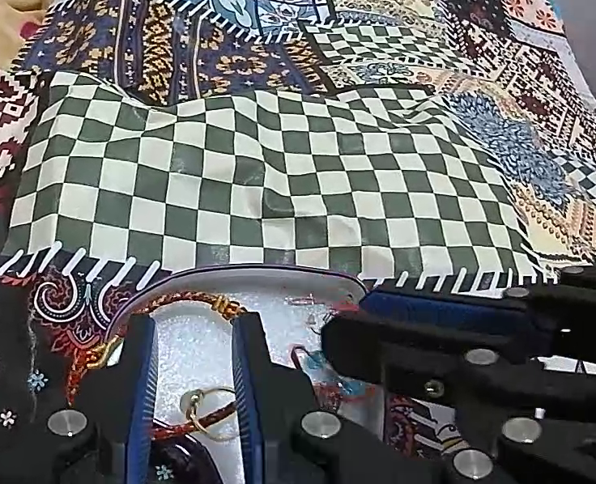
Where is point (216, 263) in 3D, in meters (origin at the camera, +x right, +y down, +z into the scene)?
(-0.034, 0.009, 0.207)

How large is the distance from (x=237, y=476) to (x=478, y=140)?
0.26 m

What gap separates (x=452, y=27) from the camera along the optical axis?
1.829 ft

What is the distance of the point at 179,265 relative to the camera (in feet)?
0.65

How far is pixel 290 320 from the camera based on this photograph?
179 millimetres

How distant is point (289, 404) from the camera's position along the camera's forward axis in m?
0.09

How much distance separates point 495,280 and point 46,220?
20.0 cm

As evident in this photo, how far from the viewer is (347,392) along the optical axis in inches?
6.54

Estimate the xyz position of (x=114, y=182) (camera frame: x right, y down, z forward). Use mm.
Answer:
(-74, -24, 192)

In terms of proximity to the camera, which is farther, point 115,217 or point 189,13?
point 189,13

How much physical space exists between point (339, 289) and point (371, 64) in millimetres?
262

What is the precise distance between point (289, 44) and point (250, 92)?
0.651ft

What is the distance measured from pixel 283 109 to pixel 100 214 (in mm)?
125

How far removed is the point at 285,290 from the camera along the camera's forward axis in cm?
18.3

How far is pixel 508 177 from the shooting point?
284mm

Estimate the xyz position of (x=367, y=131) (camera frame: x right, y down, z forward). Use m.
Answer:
(0.039, -0.060, 0.269)

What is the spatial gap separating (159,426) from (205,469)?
0.02 metres

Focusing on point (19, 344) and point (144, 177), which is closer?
point (19, 344)

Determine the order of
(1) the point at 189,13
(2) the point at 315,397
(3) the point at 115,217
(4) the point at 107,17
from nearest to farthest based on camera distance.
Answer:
(2) the point at 315,397
(3) the point at 115,217
(4) the point at 107,17
(1) the point at 189,13

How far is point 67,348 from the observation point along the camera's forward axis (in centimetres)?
15.6

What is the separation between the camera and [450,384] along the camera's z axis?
0.350 feet

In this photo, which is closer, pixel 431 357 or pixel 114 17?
pixel 431 357

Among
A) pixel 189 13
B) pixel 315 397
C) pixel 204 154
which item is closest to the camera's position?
pixel 315 397
